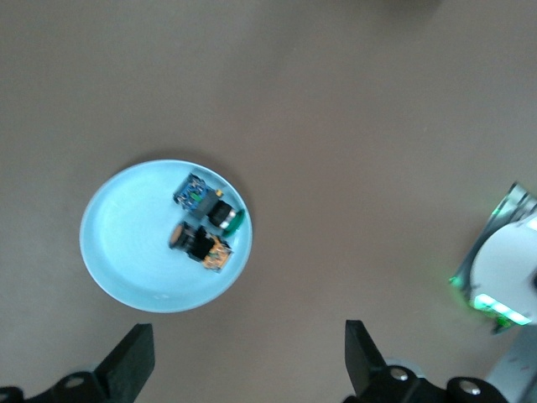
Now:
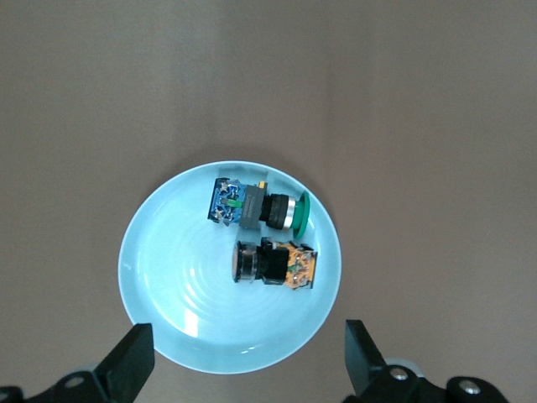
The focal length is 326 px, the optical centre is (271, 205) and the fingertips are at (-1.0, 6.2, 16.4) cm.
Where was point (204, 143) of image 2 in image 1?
[190, 144]
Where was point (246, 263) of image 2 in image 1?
[183, 238]
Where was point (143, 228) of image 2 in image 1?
[120, 184]
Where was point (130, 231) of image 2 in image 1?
[109, 185]
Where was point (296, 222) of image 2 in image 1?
[229, 227]
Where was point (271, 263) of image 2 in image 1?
[200, 246]
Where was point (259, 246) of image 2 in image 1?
[197, 230]
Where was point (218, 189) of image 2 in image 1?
[189, 183]
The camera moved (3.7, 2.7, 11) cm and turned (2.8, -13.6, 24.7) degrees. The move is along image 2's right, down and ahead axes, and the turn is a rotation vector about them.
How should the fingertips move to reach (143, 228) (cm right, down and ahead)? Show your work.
Match in image 1: (120, 184)
Lens distortion: small
Without the rotation = (120, 184) rotated by (-2.8, 13.6, -24.7) degrees = (212, 245)
Disparity in x = 212 − 143 = 69 px
Pixels from centre = 212 − 271 = -59 px
Depth = (focal length × move right − pixels from centre × move ahead) ÷ disparity = (326 × 3.7 − (-59) × 11) ÷ 69 = (1206.2 − (-649)) ÷ 69 = 1855.2 ÷ 69 = 26.9 cm
Right of the camera = (x − centre x) × depth ÷ focal length = (143 − 271) × 26.9 ÷ 326 = -10.6 cm
Down from the camera = (y − centre y) × depth ÷ focal length = (228 − 205) × 26.9 ÷ 326 = 1.9 cm
Offset = (right, down, depth) − fingertips = (-10.6, 1.9, 26.9) − (-1.0, 6.2, 16.4) = (-9.6, -4.3, 10.5) cm
Between the fingers? no
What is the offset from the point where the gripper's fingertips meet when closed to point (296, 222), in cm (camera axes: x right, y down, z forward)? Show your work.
Match in image 1: (229, 227)
Lens distortion: small
Without the rotation = (229, 227) rotated by (-2.8, 13.6, -24.7) degrees = (321, 242)
Disparity in x = 321 − 296 = 25 px
Pixels from centre = 321 − 271 = 50 px
Depth = (focal length × move right − pixels from centre × move ahead) ÷ disparity = (326 × 3.7 − 50 × 11) ÷ 25 = (1206.2 − 550) ÷ 25 = 656.2 ÷ 25 = 26.2 cm
Right of the camera = (x − centre x) × depth ÷ focal length = (296 − 271) × 26.2 ÷ 326 = 2.0 cm
Down from the camera = (y − centre y) × depth ÷ focal length = (222 − 205) × 26.2 ÷ 326 = 1.4 cm
Offset = (right, down, depth) − fingertips = (2.0, 1.4, 26.2) − (-1.0, 6.2, 16.4) = (3.0, -4.8, 9.8) cm
Between the fingers? no
